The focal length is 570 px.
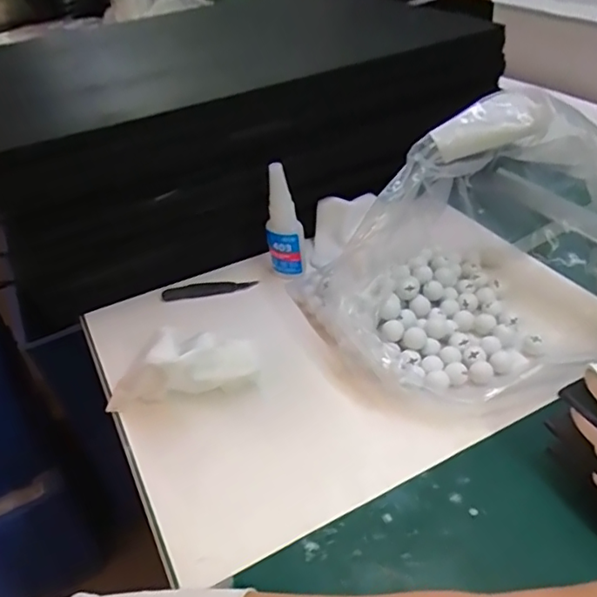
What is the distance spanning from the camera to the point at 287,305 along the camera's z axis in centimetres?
51.2

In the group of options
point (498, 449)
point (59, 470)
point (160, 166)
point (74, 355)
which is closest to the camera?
point (498, 449)

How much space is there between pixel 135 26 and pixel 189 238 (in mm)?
334

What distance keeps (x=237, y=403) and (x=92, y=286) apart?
0.583 feet

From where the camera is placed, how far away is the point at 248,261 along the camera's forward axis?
569 millimetres

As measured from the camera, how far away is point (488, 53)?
1.907ft

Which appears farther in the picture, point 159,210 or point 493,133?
point 159,210

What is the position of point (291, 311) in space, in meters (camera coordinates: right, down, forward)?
(-0.007, 0.012, 0.505)

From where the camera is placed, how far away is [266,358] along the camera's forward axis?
44.3 cm

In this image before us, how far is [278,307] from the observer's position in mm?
508

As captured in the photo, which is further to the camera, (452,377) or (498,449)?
(452,377)

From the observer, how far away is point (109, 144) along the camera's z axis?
427 mm

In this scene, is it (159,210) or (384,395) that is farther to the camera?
(159,210)

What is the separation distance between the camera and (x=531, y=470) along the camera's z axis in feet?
1.17

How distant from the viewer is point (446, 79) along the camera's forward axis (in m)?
0.57

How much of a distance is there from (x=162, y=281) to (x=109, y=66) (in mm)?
270

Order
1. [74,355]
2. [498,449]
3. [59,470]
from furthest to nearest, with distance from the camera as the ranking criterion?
[59,470]
[74,355]
[498,449]

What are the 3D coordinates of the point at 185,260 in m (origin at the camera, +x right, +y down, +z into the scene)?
(-0.104, -0.035, 0.531)

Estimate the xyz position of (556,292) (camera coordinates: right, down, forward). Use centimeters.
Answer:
(21.0, -0.5, 46.6)

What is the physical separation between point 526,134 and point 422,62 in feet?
0.58

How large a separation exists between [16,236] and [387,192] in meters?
0.28

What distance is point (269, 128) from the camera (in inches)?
19.67

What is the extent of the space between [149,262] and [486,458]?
319 millimetres
